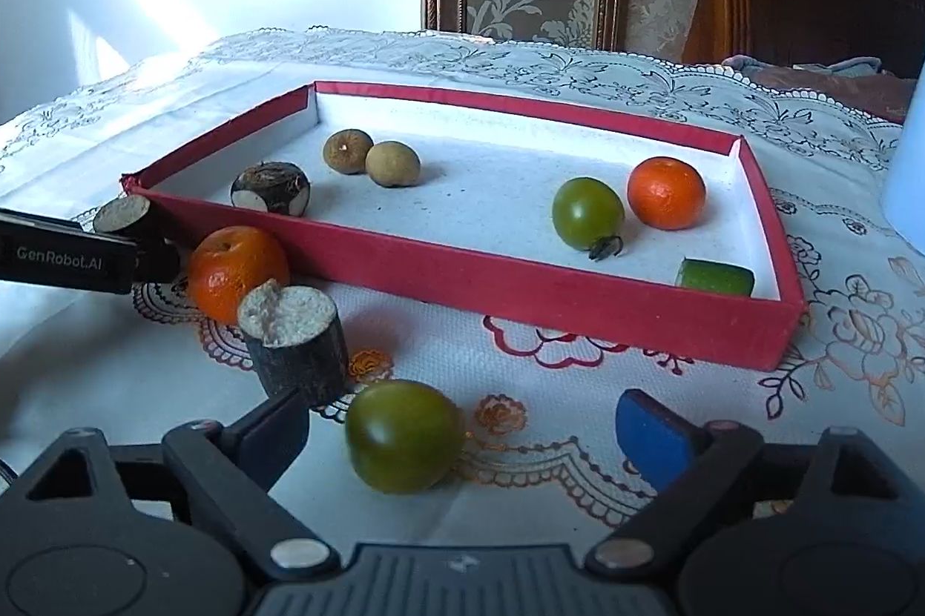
- the green tomato span across: 0.03 meters
- lens-to-green tomato distance: 0.14 meters
